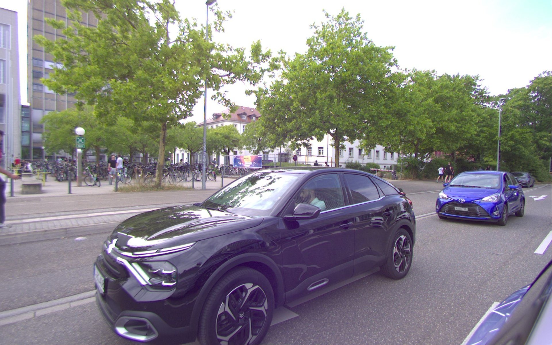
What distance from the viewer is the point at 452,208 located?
8.22m

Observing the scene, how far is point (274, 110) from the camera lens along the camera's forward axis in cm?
1945

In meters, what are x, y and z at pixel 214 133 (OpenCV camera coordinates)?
(-7.21, -4.34, 35.69)

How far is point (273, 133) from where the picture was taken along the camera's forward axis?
22.1 m

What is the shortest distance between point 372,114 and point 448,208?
413 inches

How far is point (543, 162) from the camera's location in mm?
37204

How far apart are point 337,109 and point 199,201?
14.5 meters

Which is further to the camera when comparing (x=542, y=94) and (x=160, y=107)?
(x=542, y=94)

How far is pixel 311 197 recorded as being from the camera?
3.55m

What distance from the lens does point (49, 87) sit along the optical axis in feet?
32.3

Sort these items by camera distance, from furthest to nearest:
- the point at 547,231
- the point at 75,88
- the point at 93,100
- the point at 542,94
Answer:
the point at 542,94 > the point at 93,100 > the point at 75,88 > the point at 547,231

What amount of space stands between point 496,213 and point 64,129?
80.9ft

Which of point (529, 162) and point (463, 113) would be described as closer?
point (463, 113)

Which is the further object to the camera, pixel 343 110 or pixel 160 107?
pixel 343 110

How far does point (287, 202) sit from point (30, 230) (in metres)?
5.01

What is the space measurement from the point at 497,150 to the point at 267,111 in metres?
27.6

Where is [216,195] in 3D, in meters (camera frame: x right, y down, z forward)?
(-0.74, 0.34, 3.78)

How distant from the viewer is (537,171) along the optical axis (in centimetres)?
3569

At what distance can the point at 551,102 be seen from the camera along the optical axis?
4555 cm

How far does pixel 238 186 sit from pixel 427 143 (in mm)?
37781

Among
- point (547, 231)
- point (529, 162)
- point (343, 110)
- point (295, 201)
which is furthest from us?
point (529, 162)

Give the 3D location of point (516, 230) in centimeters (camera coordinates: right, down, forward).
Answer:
(597, 144, 698)

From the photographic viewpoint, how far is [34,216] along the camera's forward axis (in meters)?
6.60
